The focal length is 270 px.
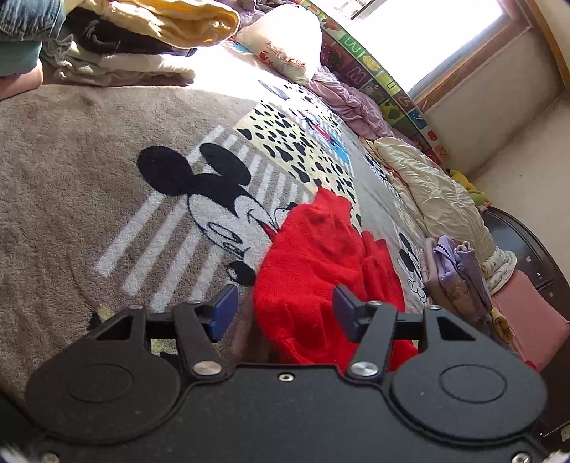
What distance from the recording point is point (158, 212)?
0.202 metres

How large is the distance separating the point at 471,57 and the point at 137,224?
211.3 centimetres

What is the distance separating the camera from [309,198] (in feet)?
1.344

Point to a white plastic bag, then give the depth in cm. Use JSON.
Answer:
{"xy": [285, 40], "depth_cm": 89.8}

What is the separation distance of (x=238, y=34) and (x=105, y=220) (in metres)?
1.051

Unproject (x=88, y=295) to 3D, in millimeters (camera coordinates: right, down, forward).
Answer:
(-123, 41, 127)

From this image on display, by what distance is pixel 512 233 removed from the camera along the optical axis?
1171mm

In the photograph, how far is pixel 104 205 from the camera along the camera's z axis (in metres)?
0.166

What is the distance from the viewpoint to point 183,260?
196mm

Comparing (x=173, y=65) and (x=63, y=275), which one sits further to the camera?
(x=173, y=65)

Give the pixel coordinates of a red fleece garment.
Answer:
(313, 270)

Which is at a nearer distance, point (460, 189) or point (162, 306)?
point (162, 306)

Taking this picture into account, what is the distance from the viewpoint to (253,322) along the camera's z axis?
0.208m

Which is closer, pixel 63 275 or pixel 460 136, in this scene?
pixel 63 275

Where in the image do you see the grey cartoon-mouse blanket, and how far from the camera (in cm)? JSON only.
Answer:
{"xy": [78, 200], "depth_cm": 15.0}

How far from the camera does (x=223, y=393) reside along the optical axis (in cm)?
5.2

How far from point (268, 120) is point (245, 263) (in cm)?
37.3

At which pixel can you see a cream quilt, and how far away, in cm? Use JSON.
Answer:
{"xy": [434, 200], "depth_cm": 99.6}

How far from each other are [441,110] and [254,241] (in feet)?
6.176

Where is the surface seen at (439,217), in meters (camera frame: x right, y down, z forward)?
(0.631, -0.051, 0.971)

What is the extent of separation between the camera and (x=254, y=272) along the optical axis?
0.242 meters
